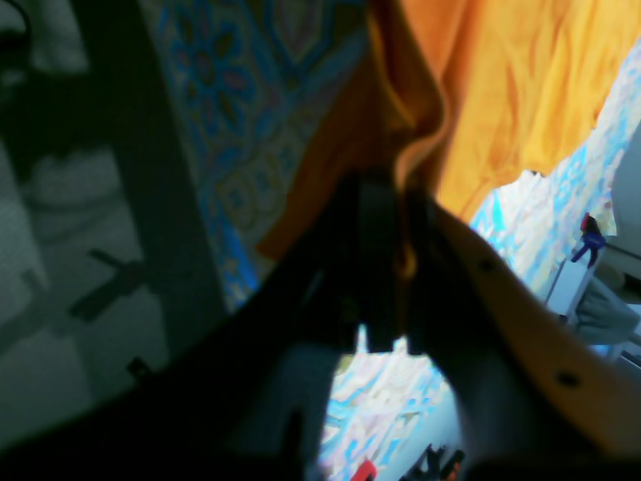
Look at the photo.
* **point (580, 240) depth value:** 778 mm
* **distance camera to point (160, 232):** 1072 mm
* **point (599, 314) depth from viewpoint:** 1956 mm
